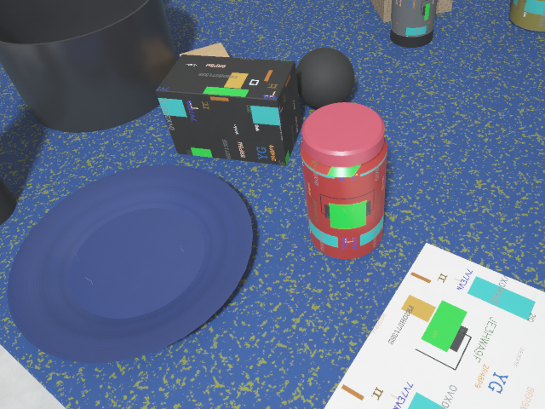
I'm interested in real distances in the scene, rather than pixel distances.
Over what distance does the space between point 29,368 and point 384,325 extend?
0.910ft

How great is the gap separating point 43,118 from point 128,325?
0.318 metres

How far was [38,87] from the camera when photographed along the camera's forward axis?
1.846ft

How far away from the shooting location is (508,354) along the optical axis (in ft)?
1.176

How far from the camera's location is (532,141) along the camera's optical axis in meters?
0.501

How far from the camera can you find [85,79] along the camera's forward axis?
1.815 feet

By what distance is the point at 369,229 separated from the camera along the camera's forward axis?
0.405 metres

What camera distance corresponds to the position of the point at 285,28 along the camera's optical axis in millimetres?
714

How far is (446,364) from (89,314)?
0.930ft

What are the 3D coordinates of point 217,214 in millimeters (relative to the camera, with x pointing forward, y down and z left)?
(473, 9, 50)

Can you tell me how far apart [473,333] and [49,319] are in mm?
331

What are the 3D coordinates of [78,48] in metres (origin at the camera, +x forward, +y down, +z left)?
(0.527, -0.159, 0.197)

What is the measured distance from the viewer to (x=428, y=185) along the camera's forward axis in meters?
0.480

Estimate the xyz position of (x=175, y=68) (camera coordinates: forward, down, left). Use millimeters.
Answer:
(519, -138, 97)

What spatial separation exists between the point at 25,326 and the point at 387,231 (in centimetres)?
30.8

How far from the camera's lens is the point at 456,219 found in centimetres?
44.8

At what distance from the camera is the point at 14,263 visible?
1.490 ft
